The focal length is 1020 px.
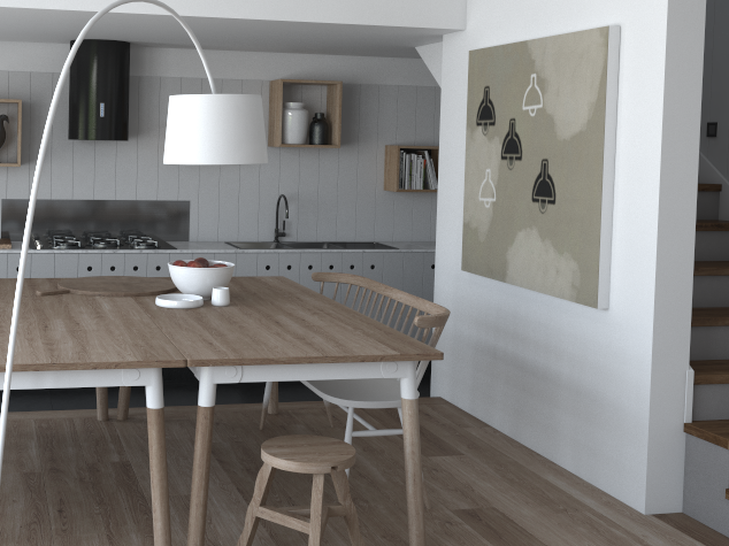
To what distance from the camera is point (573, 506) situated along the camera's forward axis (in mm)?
4499

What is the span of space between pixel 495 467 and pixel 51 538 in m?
2.13

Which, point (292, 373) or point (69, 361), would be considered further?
point (292, 373)

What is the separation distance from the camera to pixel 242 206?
7438mm

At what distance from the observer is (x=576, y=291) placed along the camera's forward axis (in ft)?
15.6

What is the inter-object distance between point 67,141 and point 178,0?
82.5 inches

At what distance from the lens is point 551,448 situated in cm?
511

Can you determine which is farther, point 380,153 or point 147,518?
point 380,153

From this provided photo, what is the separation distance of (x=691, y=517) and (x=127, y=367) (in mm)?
2470

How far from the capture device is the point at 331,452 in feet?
11.5

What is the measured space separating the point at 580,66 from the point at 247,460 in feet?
7.71

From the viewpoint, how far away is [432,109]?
7876 millimetres

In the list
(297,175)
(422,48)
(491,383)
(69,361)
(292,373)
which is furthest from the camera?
(297,175)

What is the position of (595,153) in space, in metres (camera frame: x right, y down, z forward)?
(0.99, -0.53, 4.59)

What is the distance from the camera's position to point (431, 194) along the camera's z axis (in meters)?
7.97

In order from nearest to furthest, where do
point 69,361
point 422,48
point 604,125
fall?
point 69,361
point 604,125
point 422,48

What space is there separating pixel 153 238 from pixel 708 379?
13.3ft

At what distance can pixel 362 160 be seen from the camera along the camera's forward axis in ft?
25.3

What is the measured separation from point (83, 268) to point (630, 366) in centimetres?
359

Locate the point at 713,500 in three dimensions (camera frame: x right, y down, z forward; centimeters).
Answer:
(136, 89, 434)

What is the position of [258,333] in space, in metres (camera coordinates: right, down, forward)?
(-0.41, 0.23, 3.92)

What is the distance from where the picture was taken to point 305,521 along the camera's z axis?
348cm
